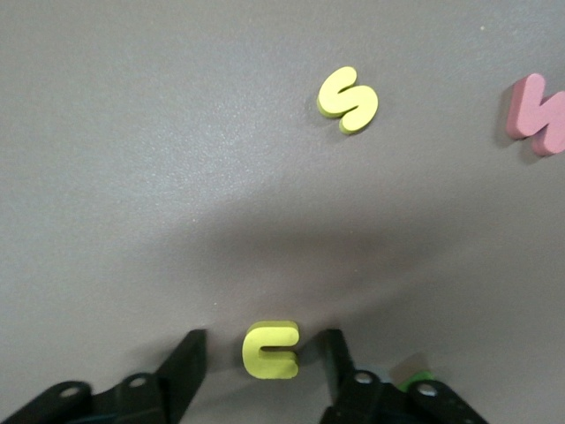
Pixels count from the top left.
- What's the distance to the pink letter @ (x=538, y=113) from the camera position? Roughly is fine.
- approx. 14cm
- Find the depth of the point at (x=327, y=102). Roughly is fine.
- approx. 14cm
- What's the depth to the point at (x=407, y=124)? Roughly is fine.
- approx. 15cm
